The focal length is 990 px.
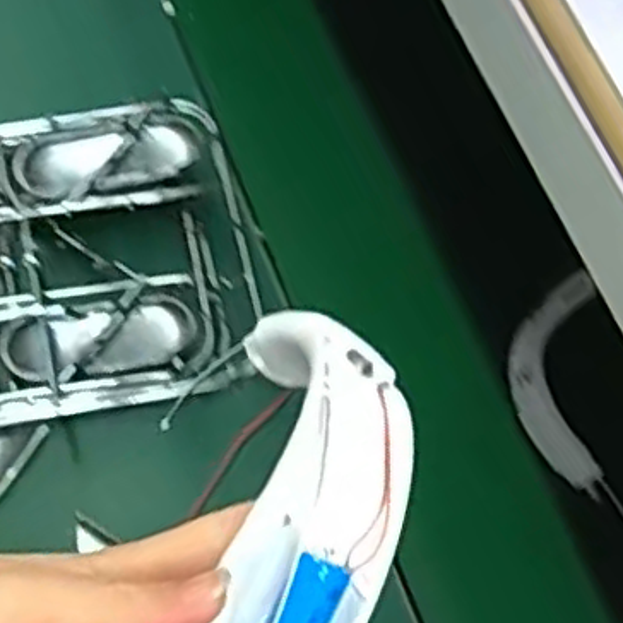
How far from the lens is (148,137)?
761 mm

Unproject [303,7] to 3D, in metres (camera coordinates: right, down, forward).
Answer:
(-0.010, -0.331, 1.103)

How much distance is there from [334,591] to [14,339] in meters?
0.47

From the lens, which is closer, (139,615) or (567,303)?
(139,615)

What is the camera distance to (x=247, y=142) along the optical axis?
3.948ft

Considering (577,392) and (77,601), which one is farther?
(577,392)

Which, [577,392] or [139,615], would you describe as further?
[577,392]

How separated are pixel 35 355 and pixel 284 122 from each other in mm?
552

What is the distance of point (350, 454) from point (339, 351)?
0.04 metres

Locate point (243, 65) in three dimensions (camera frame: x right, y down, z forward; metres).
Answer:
(-0.081, -0.288, 1.175)

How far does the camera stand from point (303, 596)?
0.31 m

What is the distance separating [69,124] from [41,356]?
7.03 inches

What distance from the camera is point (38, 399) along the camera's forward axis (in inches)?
26.73

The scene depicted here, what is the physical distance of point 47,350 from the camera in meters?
0.72

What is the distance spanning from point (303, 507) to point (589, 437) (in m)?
0.53

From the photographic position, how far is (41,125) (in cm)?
74.2

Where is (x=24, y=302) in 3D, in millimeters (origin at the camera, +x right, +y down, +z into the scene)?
(-207, -7, 702)

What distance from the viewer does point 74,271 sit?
753 mm

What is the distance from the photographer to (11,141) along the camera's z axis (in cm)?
74.1

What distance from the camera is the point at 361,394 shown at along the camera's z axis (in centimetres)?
35.7
